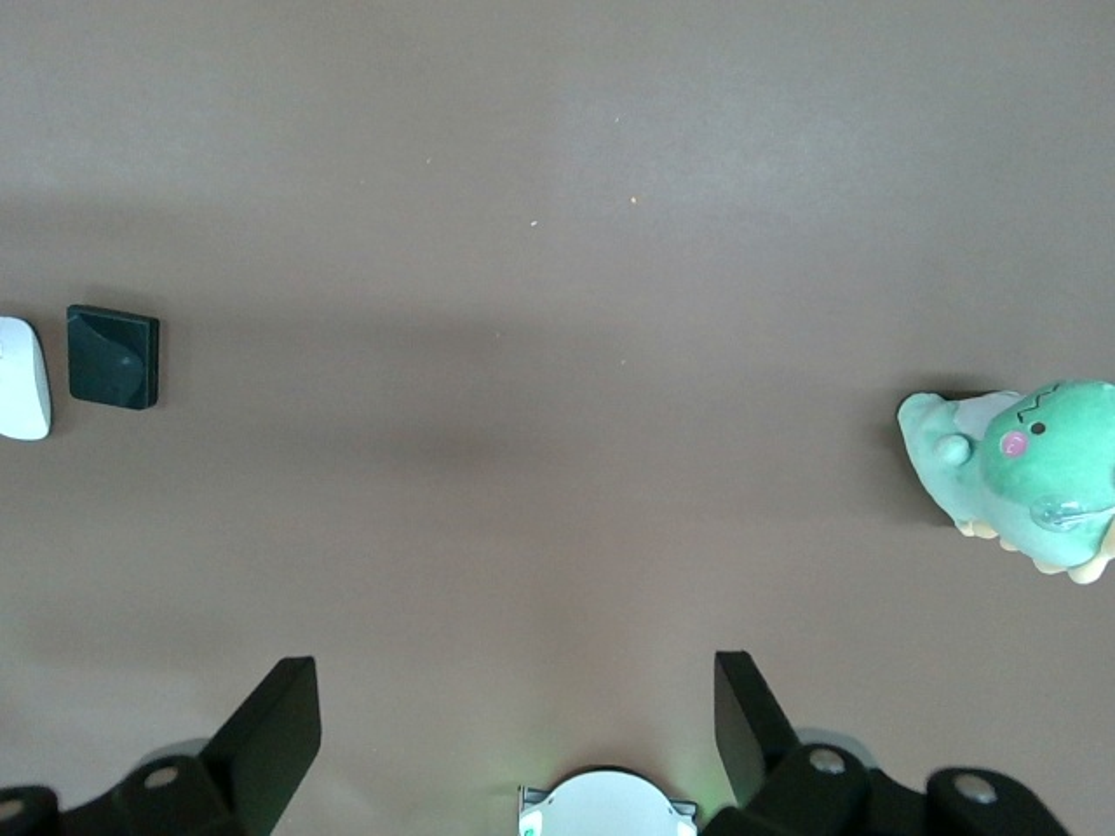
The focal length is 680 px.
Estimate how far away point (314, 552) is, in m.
0.65
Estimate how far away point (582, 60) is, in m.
0.52
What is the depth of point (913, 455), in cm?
55.2
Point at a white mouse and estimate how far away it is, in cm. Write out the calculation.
Location: (25, 392)
Endpoints: (26, 323), (26, 439)
Size in the image = 439 - 323 = 116 px
True size ≈ 10.9 cm
Depth = focal length * true size / size in the image = 680 * 10.9 / 116 = 63.9 cm
